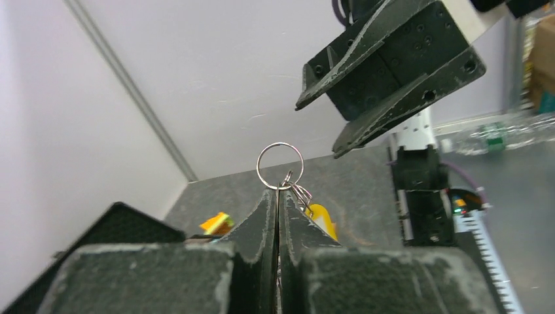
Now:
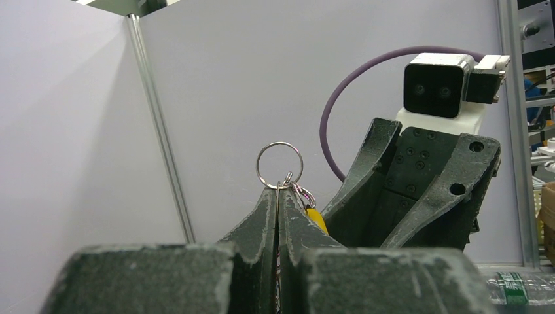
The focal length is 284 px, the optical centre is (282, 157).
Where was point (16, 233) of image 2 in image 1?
out of view
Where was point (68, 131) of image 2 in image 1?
out of view
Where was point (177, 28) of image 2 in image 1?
out of view
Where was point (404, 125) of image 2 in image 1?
moved
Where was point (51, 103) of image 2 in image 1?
out of view
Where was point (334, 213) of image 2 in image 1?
moved
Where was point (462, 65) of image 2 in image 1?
moved
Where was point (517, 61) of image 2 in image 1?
out of view
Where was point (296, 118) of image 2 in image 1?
out of view
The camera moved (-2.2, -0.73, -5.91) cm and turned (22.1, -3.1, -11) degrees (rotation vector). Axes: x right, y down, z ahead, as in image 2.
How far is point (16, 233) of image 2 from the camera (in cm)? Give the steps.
In image 1: out of view, so can't triangulate
Depth: about 58.9 cm
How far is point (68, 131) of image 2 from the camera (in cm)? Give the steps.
In image 1: out of view, so can't triangulate
Depth: about 71.3 cm
